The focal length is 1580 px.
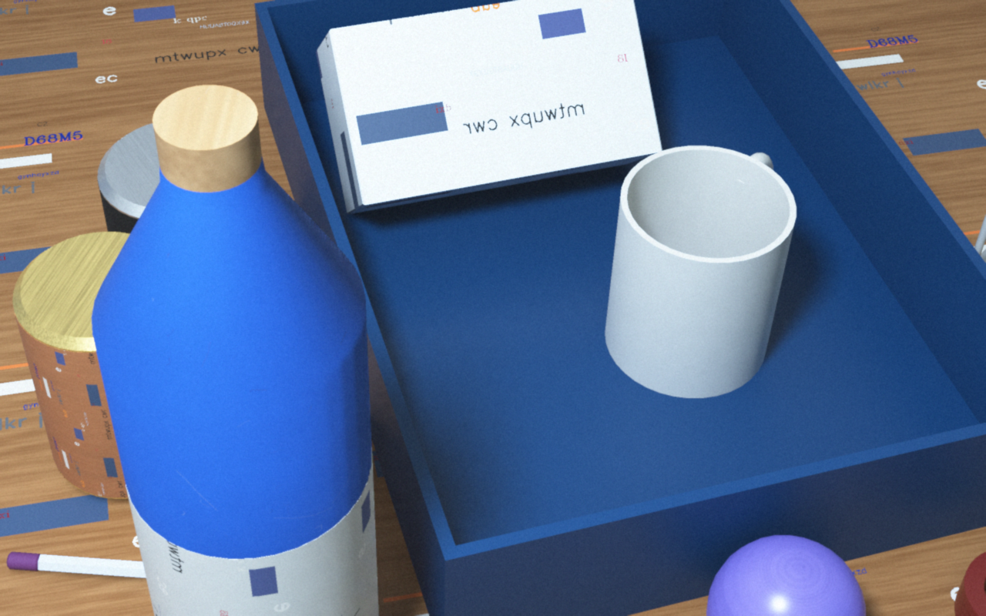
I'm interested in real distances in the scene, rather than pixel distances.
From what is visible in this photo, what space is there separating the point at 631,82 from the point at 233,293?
433 millimetres

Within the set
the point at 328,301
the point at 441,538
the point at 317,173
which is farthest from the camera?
the point at 317,173

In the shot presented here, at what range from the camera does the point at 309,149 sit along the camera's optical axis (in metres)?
0.812

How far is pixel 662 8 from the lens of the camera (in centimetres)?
98.5

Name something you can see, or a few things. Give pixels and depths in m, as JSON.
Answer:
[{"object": "mug", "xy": [690, 299], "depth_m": 0.747}]

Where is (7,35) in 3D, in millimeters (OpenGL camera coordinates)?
(-307, 172, -997)

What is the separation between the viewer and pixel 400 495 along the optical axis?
0.718 metres

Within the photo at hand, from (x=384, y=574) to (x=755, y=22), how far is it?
431 mm

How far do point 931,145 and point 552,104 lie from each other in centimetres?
25.1

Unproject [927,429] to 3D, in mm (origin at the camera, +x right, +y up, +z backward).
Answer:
(216, -60, -786)

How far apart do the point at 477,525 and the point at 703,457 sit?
118 mm

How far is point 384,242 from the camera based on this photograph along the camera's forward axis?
86.9cm

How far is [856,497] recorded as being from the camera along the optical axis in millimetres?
695

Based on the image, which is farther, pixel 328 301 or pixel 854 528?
pixel 854 528

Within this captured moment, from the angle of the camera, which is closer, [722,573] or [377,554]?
[722,573]

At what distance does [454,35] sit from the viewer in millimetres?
837

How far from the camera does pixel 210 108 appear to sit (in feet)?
1.504

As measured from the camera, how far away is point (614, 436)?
0.777 meters
